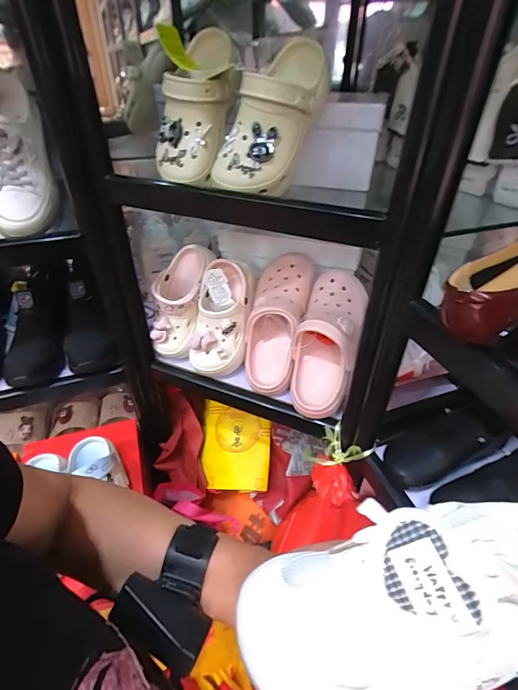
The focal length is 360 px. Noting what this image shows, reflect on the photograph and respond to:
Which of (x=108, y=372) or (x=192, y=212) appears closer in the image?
(x=192, y=212)

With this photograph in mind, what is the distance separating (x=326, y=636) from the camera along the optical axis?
0.21 m

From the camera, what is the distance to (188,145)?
19.56 inches

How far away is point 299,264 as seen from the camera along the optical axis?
2.193ft

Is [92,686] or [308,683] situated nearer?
[92,686]

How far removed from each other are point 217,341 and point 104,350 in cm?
23.2

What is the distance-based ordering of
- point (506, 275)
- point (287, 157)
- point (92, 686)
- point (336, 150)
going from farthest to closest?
point (336, 150) → point (287, 157) → point (506, 275) → point (92, 686)

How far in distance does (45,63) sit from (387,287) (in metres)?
0.48

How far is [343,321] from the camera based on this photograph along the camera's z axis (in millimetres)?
612

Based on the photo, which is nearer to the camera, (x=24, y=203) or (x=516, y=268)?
(x=516, y=268)

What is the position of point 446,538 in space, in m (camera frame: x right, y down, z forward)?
(0.103, 0.106, 0.200)

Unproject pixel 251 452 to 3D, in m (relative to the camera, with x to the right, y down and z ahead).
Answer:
(-0.016, 0.248, 0.836)

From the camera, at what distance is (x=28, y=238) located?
0.54 metres

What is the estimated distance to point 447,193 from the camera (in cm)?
35.0

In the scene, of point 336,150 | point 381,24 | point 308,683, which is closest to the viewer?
point 308,683

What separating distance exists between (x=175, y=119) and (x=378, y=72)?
16.84 inches

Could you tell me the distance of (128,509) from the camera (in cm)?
31.6

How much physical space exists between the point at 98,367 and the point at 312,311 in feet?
1.41

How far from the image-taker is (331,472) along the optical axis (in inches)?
24.73

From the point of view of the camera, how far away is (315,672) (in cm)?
20.4

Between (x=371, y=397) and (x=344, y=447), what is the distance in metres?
0.12

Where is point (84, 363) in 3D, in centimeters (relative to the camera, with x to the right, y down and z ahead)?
(-33.0, 3.5, 68.4)

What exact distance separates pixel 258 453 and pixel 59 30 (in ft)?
2.55
